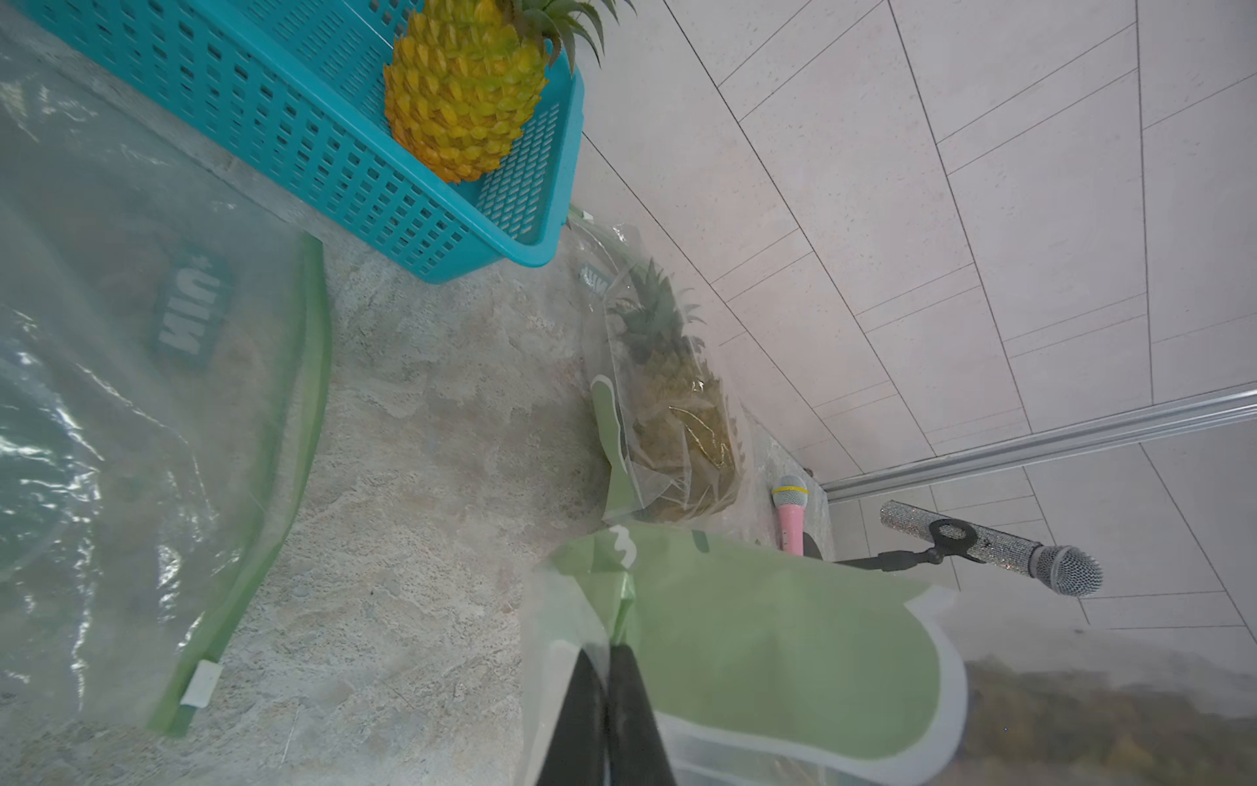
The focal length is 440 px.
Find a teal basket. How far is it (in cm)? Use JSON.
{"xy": [268, 72], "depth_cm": 20.2}
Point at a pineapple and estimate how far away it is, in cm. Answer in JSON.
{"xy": [683, 427], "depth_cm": 35.8}
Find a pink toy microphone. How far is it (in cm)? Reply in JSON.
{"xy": [792, 486], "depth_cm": 64.3}
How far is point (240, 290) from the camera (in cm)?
23.6
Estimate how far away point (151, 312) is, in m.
0.208
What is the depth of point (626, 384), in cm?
37.8
